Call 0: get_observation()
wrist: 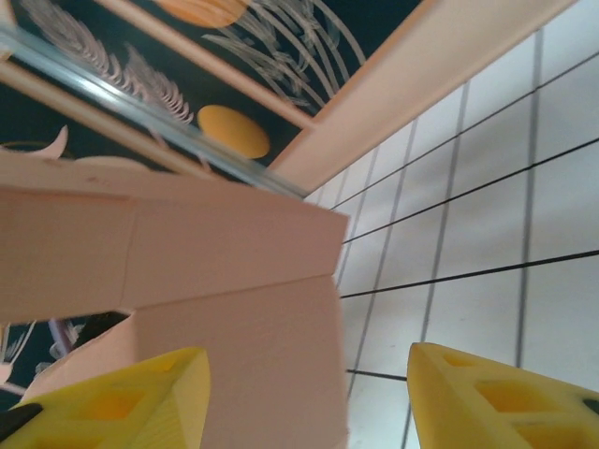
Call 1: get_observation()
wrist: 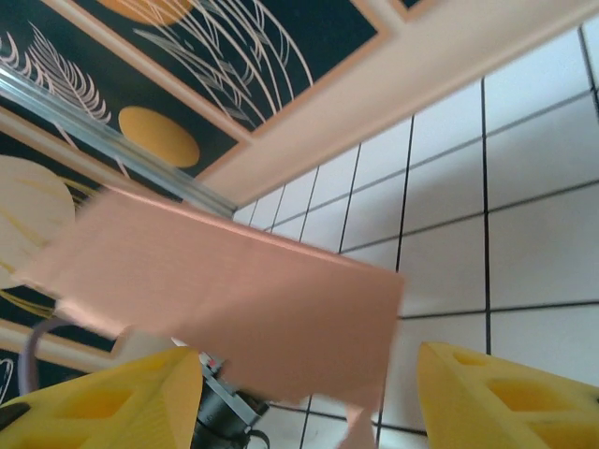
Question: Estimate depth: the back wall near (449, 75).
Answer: Estimated at 19.5 in.

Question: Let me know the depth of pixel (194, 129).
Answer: Maybe 28.7 in.

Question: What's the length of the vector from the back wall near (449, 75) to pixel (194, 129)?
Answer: Just about 18.6 in.

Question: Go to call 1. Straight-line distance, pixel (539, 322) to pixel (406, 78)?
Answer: That's roughly 14.6 in.

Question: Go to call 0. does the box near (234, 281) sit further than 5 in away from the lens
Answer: Yes

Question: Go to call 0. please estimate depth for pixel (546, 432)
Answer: 2.3 in from the camera.

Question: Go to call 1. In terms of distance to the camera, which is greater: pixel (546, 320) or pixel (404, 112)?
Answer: The more distant is pixel (404, 112).

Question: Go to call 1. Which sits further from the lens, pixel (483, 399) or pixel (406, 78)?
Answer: Pixel (406, 78) is more distant.

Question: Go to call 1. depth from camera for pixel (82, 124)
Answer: It's roughly 30.3 in from the lens.

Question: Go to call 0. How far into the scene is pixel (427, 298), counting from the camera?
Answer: Approximately 14.9 in.

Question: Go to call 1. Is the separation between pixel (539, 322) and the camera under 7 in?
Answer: No

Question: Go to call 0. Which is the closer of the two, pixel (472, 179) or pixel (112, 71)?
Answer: Pixel (472, 179) is nearer.

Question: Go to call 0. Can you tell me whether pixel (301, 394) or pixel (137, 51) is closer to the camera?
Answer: pixel (301, 394)

